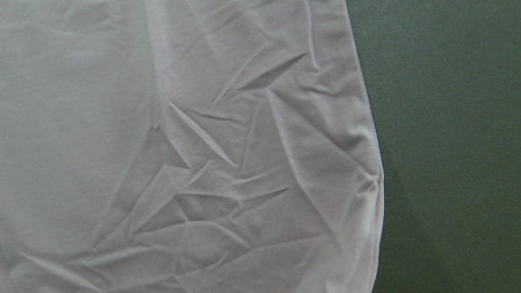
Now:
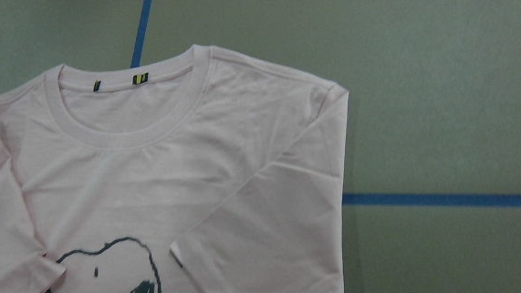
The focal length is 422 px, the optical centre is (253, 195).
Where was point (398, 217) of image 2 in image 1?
out of view
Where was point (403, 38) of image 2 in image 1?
out of view
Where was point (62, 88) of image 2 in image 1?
out of view
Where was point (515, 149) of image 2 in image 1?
out of view
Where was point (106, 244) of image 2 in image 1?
out of view
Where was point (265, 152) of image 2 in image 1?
out of view
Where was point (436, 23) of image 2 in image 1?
out of view
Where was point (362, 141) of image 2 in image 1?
out of view
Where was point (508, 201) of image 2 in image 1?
out of view
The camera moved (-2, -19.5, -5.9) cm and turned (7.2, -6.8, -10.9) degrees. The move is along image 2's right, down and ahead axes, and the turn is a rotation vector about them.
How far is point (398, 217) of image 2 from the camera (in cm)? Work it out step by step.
Match in image 1: out of view, so can't triangulate
Depth ≈ 33.3 cm
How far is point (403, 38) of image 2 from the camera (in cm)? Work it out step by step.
Match in image 1: out of view, so can't triangulate
Depth ≈ 38.3 cm
